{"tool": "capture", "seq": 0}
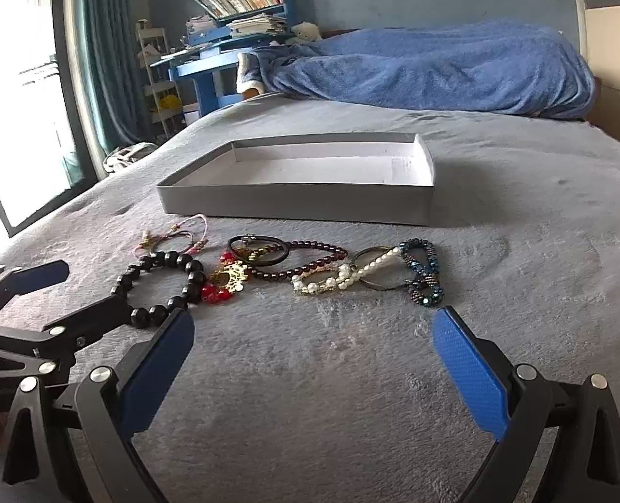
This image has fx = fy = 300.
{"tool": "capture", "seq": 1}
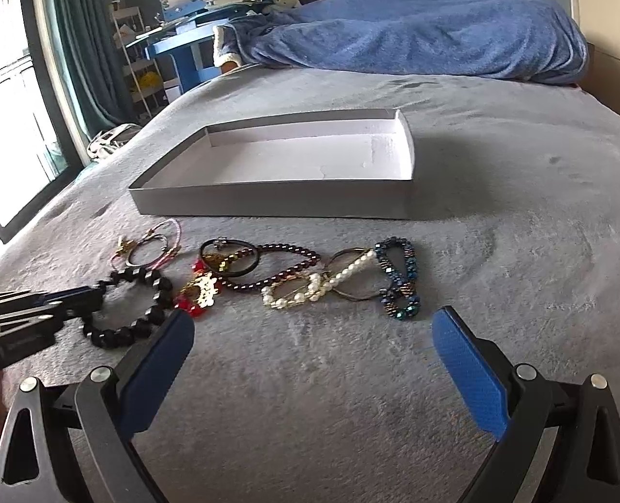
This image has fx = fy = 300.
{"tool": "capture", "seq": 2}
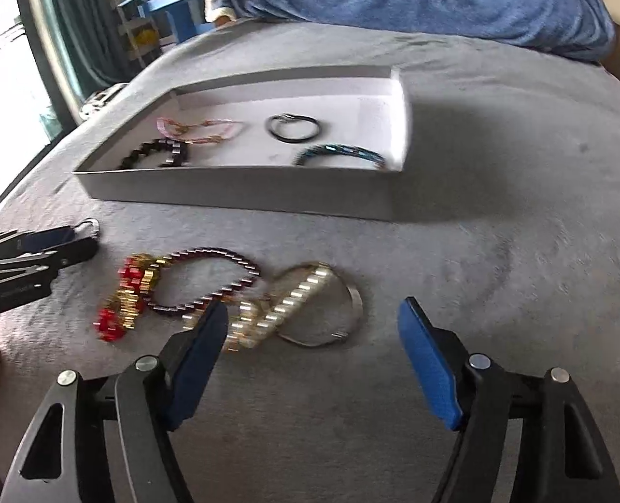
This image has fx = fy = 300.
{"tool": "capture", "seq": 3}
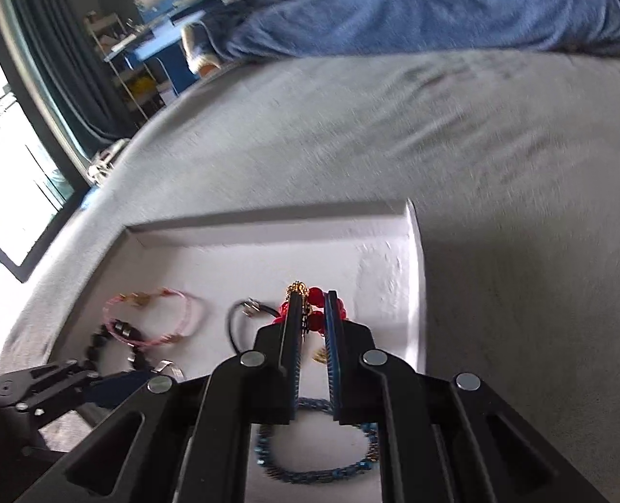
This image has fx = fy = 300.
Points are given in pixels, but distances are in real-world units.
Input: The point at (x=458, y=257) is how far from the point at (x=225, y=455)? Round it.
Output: 7 inches
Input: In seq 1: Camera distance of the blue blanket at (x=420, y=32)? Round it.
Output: 28 inches
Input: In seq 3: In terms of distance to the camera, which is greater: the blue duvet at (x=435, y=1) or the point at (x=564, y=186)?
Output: The blue duvet at (x=435, y=1)
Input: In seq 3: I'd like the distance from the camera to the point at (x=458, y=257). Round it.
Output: 7 inches
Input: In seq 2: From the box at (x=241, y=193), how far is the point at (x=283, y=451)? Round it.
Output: 6 inches
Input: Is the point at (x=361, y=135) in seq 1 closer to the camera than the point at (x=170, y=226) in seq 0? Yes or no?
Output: No
